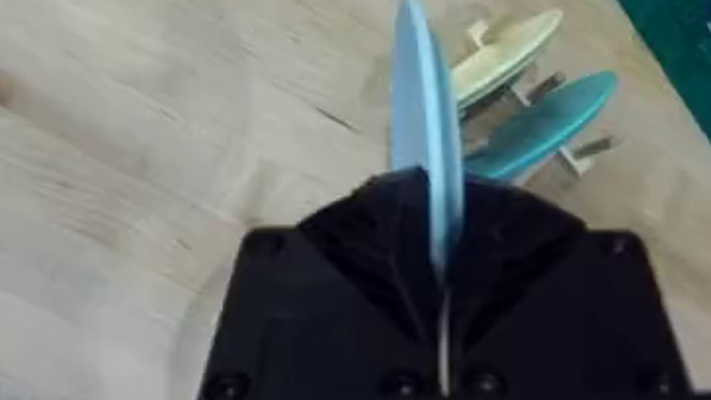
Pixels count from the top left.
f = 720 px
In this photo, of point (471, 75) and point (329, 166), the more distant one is point (329, 166).
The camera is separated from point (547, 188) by 488 mm.
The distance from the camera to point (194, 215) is 459 mm.
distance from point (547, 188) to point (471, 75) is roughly 135 mm
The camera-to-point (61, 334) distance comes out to 446 mm.
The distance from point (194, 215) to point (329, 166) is 88 mm.
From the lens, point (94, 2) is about 462 mm away.
